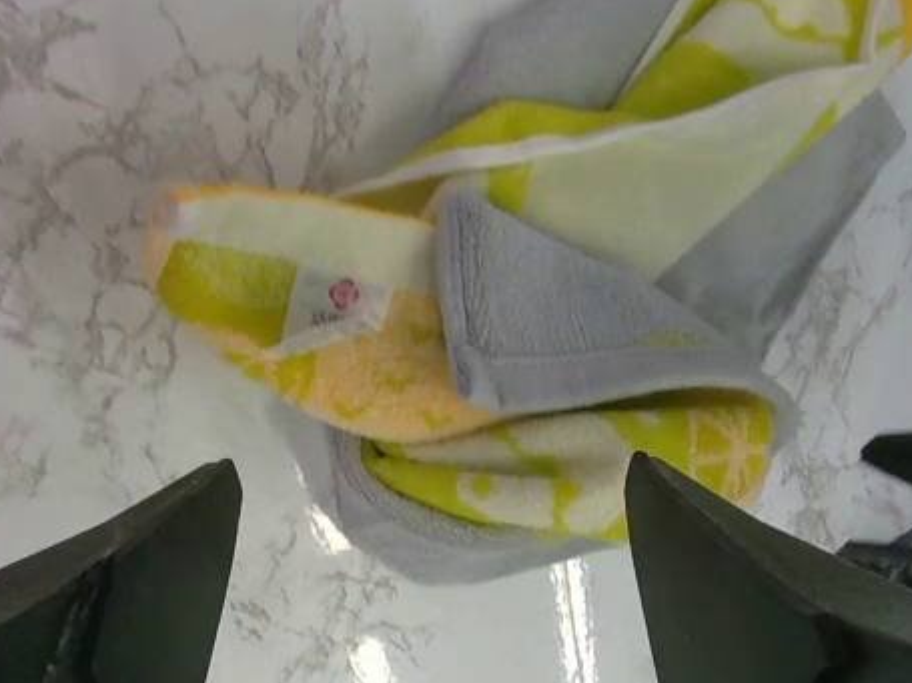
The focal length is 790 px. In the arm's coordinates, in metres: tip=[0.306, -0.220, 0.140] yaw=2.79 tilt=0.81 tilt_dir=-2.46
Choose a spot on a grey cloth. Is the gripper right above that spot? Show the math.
Grey cloth: pixel (552, 329)
Where the gripper would land: (285, 390)
Error right in the image ≈ 0.078 m
Error up in the image ≈ 0.015 m
Image right, in the arm's axes = (cos(yaw), sin(yaw)) = (cos(2.79), sin(2.79)) = (-0.939, 0.344)
Image up, in the arm's axes = (-sin(yaw), cos(yaw)) = (-0.344, -0.939)
Move = error right × image right + error up × image up = 0.078 × (-0.939, 0.344) + 0.015 × (-0.344, -0.939) = (-0.078, 0.013) m
Goal = tip + move = (0.306, -0.220) + (-0.078, 0.013) = (0.228, -0.207) m
Length of the move = √((-0.078)² + 0.013²) = 0.079 m
Lined up (within 0.02 m)? 0.079 ≥ 0.02, so no
